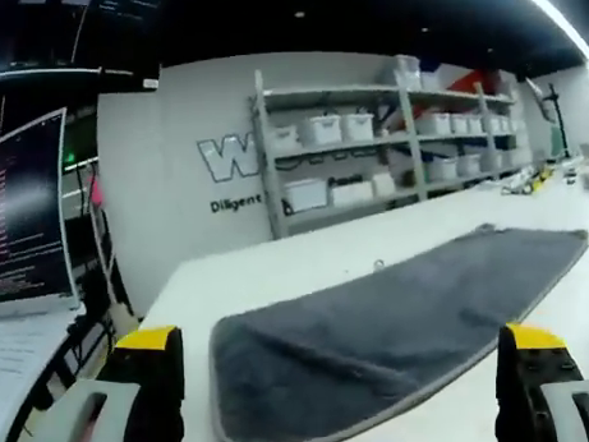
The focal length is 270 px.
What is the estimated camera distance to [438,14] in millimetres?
2179

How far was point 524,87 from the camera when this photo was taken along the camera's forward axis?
142.11 inches

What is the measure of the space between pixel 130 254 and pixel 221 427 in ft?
8.464

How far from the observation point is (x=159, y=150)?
2.363m

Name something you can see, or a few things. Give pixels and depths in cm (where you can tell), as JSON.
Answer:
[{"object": "towel", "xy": [371, 334], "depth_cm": 32.1}, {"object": "monitor", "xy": [7, 219]}]

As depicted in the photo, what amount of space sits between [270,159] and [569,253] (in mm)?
2074

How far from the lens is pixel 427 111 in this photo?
329.8 cm

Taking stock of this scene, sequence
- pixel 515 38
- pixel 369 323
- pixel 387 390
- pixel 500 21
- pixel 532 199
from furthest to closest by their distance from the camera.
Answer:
pixel 515 38 → pixel 500 21 → pixel 532 199 → pixel 369 323 → pixel 387 390

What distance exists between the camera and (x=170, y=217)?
2456 mm

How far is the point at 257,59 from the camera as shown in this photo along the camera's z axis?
8.830ft

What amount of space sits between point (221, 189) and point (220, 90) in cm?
107.6

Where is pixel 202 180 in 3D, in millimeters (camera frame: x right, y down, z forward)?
(-934, -392, 2604)

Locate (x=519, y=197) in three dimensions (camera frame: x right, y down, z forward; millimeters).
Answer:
(945, -94, 857)

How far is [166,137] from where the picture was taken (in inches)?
96.54

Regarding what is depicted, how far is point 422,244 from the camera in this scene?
0.639 meters

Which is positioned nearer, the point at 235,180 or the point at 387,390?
the point at 387,390

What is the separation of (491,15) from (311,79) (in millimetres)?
2603

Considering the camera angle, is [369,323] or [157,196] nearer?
[369,323]
